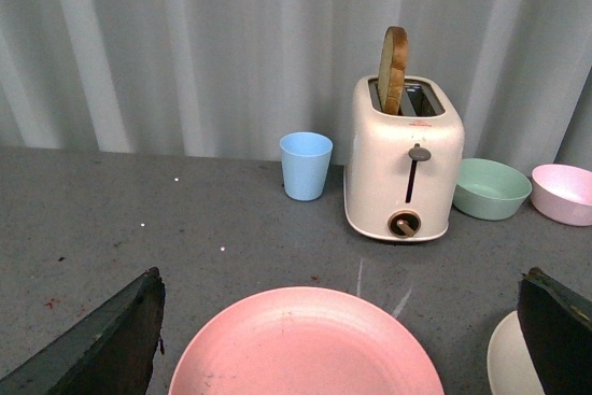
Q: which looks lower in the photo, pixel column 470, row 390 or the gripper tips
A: Pixel column 470, row 390.
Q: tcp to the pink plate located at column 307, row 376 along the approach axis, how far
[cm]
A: 18.1 cm.
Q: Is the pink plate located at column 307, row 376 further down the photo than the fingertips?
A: Yes.
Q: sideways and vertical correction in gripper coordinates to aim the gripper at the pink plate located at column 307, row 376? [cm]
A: Left by 0.3 cm, then down by 27.5 cm.
